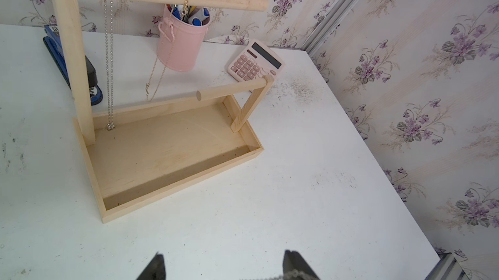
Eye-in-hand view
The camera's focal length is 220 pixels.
The axial distance from the jaws to the pale wooden jewelry display stand near (71, 47) is 15.4 cm.
Measured along the approach axis, the fingertips are short of the pink pen cup near (180, 44) by 42.2 cm.
For alignment with the pale wooden jewelry display stand near (71, 47), the direction of travel is left.
